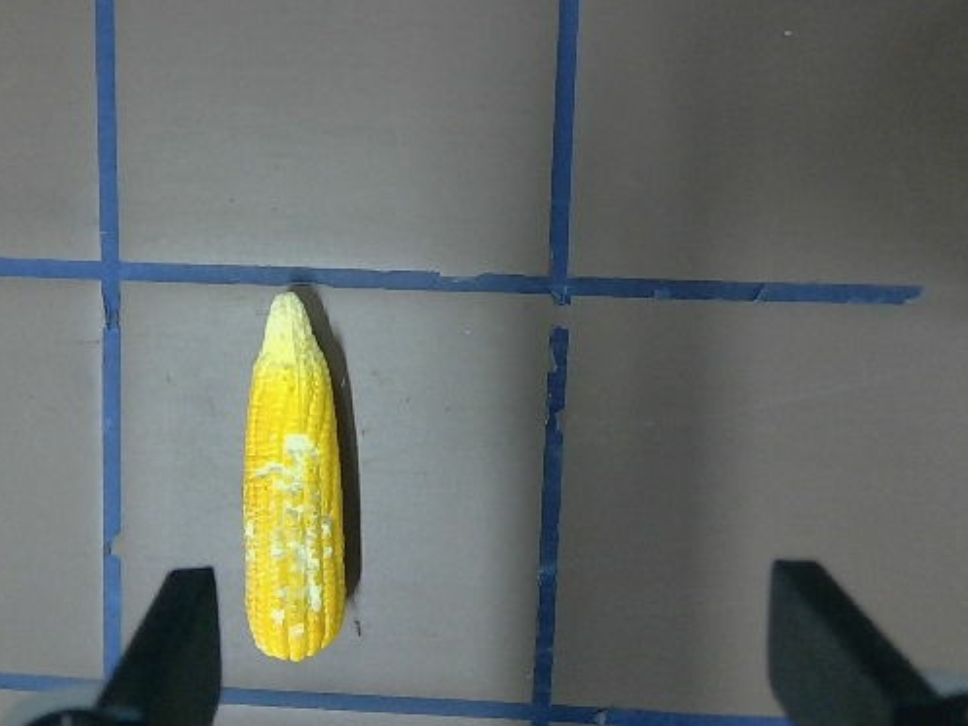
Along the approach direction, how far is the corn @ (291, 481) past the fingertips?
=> Roughly 28.8 centimeters ahead of the tips.
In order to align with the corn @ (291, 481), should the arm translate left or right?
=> I'd say left.
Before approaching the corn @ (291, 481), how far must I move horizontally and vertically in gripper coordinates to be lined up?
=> Move the gripper 7.6 centimeters to the left and 8.5 centimeters down.
